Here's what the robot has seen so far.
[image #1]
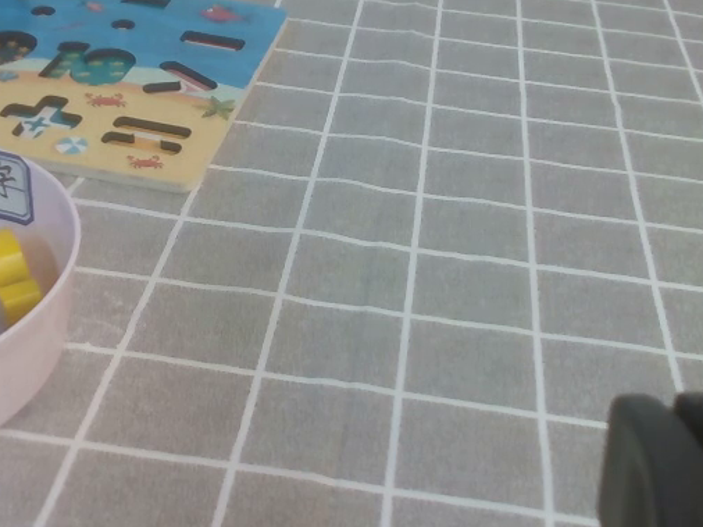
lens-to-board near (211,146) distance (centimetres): 36.9
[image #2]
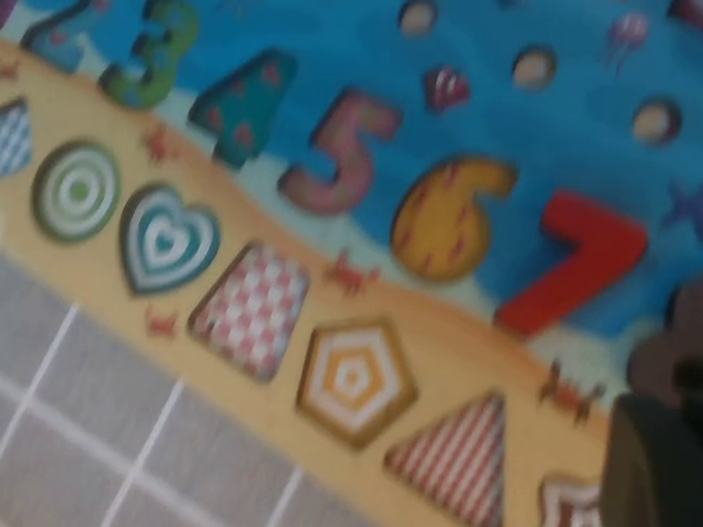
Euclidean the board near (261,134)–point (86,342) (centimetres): 9.0
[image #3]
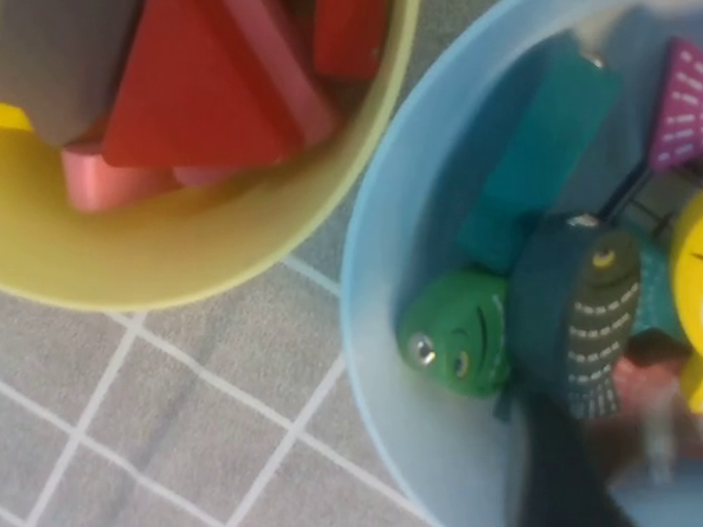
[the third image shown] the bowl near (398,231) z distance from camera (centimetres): 15.3
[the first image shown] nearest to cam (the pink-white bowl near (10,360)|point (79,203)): pink-white bowl near (10,360)
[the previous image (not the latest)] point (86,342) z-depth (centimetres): 27.6
